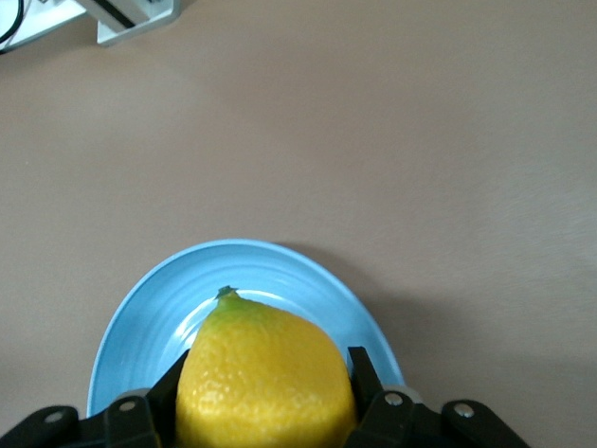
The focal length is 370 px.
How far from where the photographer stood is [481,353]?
7.07 inches

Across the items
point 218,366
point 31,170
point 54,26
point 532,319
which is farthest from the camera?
point 54,26

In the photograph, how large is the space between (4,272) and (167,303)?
201 millimetres

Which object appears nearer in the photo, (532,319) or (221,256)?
(532,319)

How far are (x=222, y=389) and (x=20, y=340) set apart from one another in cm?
28.4

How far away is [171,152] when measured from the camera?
0.273 meters

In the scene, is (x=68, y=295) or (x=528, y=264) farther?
(x=68, y=295)

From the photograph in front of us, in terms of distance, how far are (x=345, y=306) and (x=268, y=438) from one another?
0.093 meters

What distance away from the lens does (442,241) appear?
194 millimetres

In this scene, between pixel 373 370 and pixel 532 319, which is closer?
pixel 373 370

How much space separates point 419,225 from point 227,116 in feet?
0.494

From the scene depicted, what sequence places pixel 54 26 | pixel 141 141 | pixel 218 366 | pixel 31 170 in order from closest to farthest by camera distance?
pixel 218 366 < pixel 141 141 < pixel 31 170 < pixel 54 26

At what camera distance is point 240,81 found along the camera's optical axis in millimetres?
259

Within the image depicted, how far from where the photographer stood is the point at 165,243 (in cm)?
26.1

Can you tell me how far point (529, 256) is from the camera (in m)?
0.179

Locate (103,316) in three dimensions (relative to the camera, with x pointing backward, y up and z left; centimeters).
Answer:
(-27.2, -6.9, 14.5)

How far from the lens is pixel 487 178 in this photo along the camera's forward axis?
0.191 meters

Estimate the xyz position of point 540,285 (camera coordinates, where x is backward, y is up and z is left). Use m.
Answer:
(-0.175, -0.030, -0.117)

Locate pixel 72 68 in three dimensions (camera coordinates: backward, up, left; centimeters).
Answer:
(-33.0, 14.1, 20.4)

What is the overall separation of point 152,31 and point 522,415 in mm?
361

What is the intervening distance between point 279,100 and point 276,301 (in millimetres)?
131

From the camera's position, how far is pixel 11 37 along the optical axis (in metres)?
0.377

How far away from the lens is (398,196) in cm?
20.6
